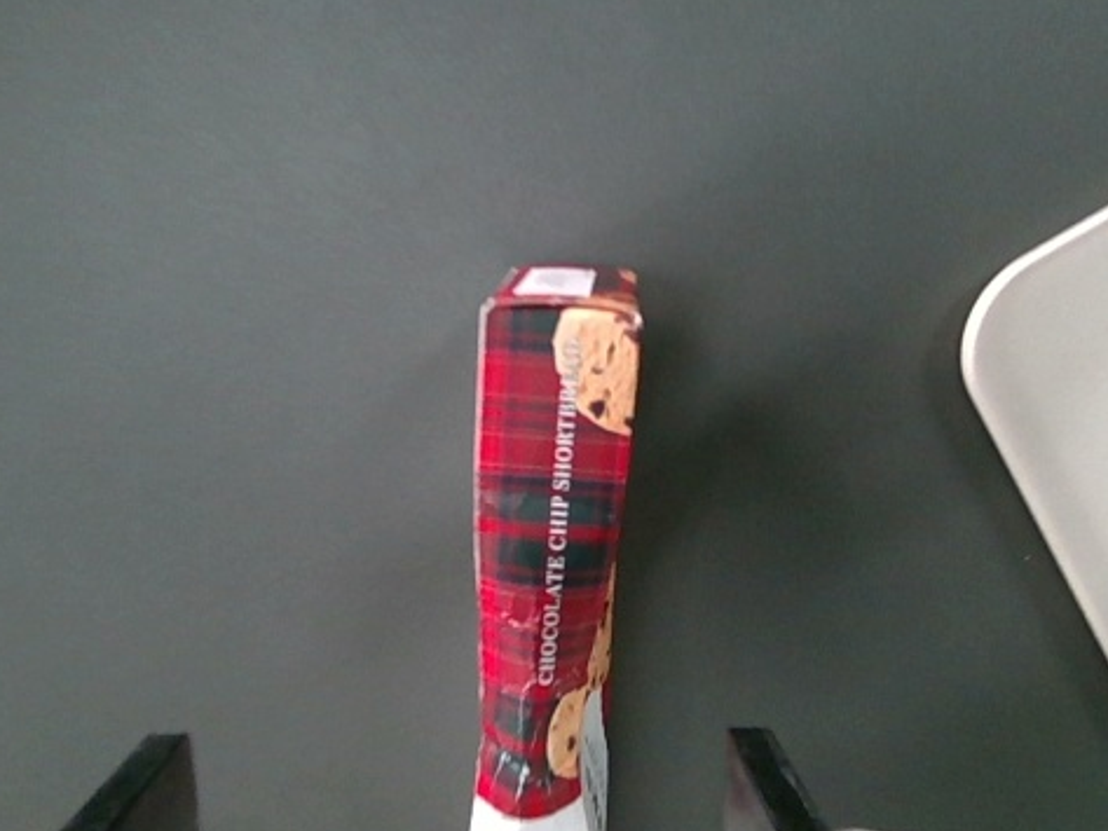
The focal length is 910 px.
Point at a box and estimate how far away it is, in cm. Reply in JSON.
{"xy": [563, 326], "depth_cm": 24.3}
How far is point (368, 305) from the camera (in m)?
0.326
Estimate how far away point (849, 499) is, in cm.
33.4
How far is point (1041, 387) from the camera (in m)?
0.316
